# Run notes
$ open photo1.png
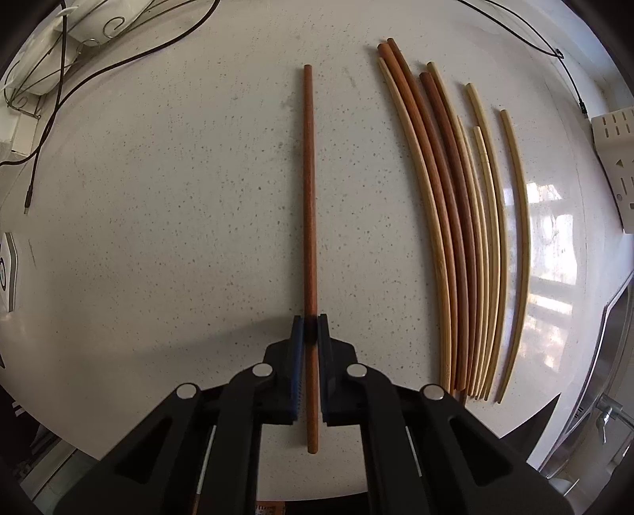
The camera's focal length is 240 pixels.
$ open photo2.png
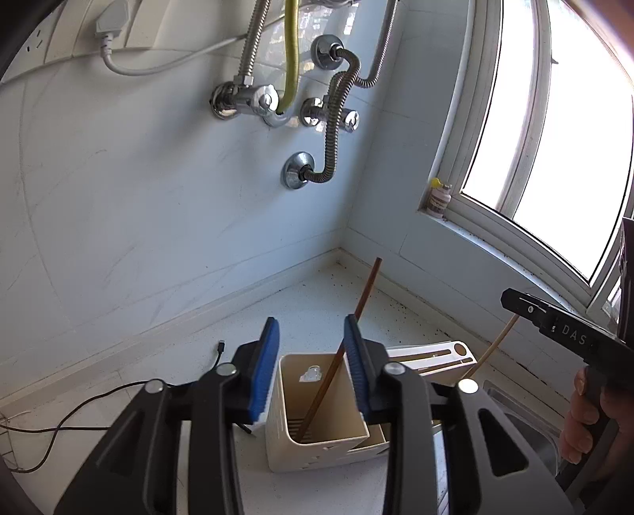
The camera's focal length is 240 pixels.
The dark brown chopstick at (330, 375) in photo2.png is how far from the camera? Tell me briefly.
Its depth is about 19.1 cm.

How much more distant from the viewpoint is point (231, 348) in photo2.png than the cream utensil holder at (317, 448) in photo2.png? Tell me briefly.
22.2 cm, approximately.

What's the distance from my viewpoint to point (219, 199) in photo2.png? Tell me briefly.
29.0 cm, roughly.

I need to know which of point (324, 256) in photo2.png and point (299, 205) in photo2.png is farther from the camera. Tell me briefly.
That's point (324, 256) in photo2.png.

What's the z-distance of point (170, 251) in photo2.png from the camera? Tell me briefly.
Close to 27.3 cm.

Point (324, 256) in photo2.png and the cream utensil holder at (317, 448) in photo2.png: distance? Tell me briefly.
Around 48.0 cm, point to point.

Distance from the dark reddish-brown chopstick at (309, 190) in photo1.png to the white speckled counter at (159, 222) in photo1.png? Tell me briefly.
I get 8.9 cm.

